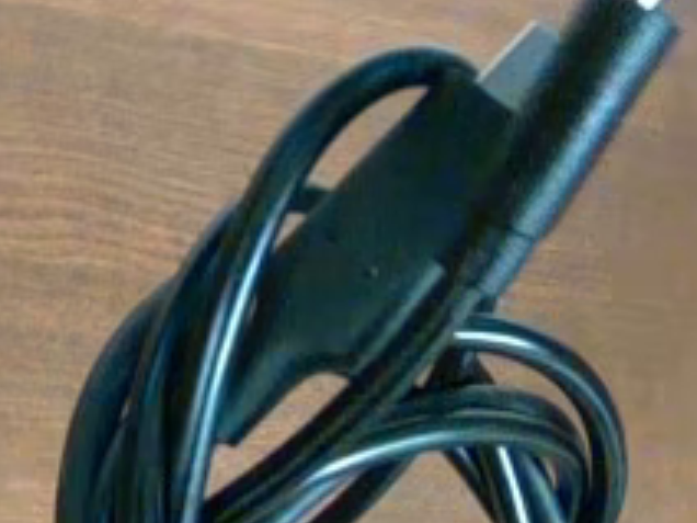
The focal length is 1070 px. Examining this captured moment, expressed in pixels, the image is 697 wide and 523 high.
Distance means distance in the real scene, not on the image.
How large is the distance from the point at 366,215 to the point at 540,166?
0.049 feet

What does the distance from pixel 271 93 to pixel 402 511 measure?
0.180 meters

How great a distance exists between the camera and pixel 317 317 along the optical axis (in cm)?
9.4

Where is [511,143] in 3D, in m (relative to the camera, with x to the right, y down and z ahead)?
(0.013, -0.010, 0.097)

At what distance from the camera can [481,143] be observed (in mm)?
98

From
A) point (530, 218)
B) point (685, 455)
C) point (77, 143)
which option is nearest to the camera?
point (530, 218)

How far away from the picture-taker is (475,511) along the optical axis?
1.453ft

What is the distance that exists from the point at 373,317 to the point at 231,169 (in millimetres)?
348

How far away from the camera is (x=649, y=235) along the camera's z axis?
21.55 inches

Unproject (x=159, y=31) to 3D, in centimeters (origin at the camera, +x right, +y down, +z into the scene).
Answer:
(-7.8, -9.4, 44.0)

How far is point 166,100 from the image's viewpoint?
43.1cm

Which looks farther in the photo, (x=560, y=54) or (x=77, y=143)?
(x=77, y=143)

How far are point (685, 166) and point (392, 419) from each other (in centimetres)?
50.8

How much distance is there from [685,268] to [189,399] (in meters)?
0.495

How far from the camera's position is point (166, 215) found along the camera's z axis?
1.357 ft

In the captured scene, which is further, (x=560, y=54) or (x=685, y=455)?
(x=685, y=455)

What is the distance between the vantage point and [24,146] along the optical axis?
0.392m

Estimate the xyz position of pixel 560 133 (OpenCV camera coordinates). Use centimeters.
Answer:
(1.7, -1.1, 9.7)

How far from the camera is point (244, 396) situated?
0.310 ft

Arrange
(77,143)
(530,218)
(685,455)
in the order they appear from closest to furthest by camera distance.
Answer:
(530,218), (77,143), (685,455)

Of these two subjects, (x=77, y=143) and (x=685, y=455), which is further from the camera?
(x=685, y=455)

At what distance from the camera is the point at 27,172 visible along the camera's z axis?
15.32 inches
